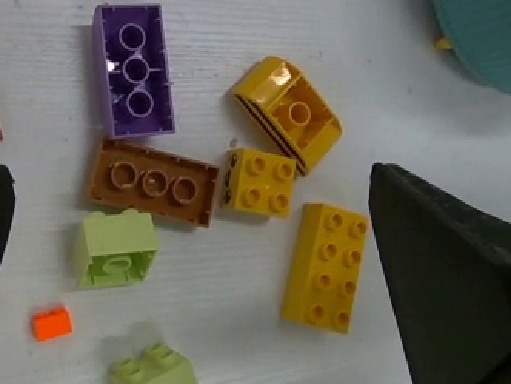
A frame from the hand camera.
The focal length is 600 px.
(1) Would pushing the yellow brick at (323, 276) away from the purple oblong plastic brick at (130, 34) send it rightward in this image?
Solution: yes
(2) If the photo is rotated 90 degrees clockwise, which ends up farther right: the yellow brick at (323, 276) or the purple oblong plastic brick at (130, 34)?
Solution: the purple oblong plastic brick
(3) As the camera sees it, on which side, left or right, is the purple oblong plastic brick at (130, 34) free to be touched without a sideways swipe also catching the yellow brick at (323, 276)?
Solution: left
(4) If this image were a map with north pointing down, which of the yellow brick at (323, 276) or the purple oblong plastic brick at (130, 34) would lie further north?
Solution: the yellow brick
